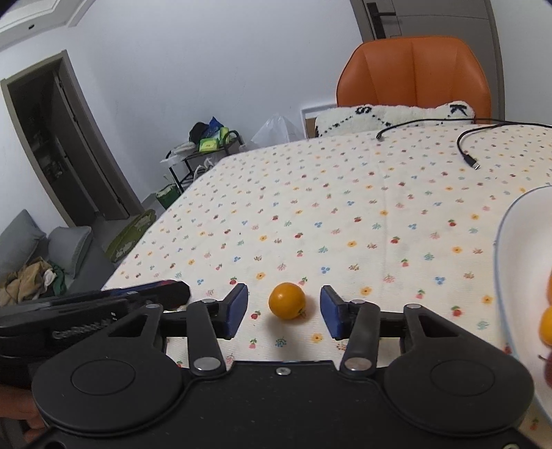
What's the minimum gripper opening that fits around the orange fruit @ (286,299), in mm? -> 24 mm
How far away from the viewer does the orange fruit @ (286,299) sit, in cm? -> 16.4 cm
